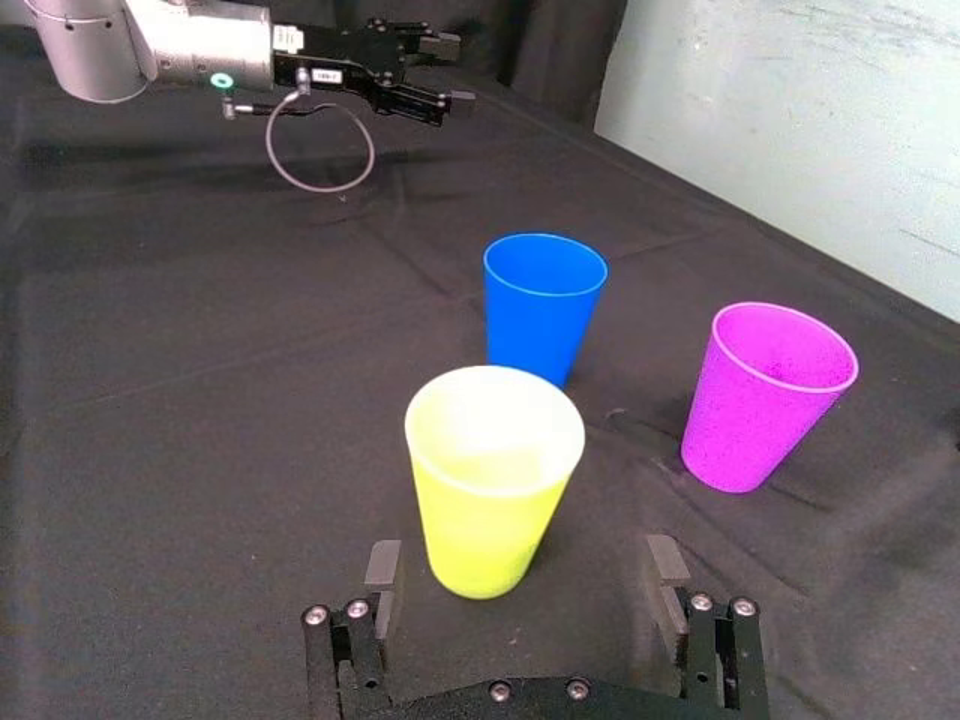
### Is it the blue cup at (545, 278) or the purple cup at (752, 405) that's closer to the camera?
purple cup

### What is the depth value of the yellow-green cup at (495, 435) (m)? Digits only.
0.240

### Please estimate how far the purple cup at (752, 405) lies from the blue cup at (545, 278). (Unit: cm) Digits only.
13.5

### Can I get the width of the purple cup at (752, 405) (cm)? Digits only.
5.7

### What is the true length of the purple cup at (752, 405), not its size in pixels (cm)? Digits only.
9.3

